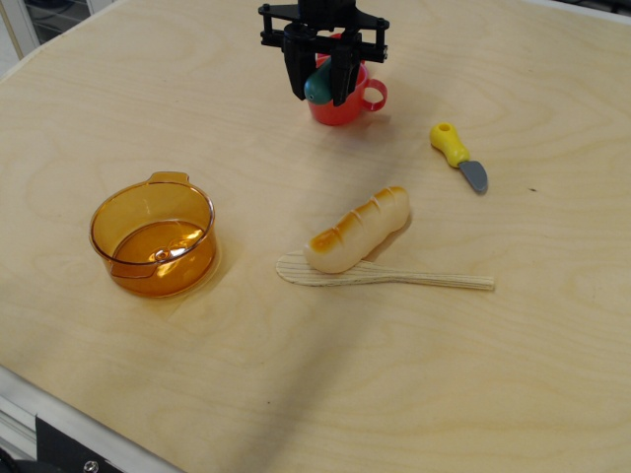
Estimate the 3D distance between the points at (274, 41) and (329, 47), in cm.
4.7
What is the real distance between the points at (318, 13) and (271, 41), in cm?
5.4
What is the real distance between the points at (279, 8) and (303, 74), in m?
0.05
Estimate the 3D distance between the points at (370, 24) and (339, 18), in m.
0.03
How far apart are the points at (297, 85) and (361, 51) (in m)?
0.06
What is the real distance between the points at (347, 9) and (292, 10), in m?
0.04
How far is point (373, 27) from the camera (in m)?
0.42
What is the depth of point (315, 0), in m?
0.42
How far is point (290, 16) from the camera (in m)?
0.45
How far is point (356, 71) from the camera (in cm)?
47.2
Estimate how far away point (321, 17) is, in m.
0.43
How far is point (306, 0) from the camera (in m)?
0.43
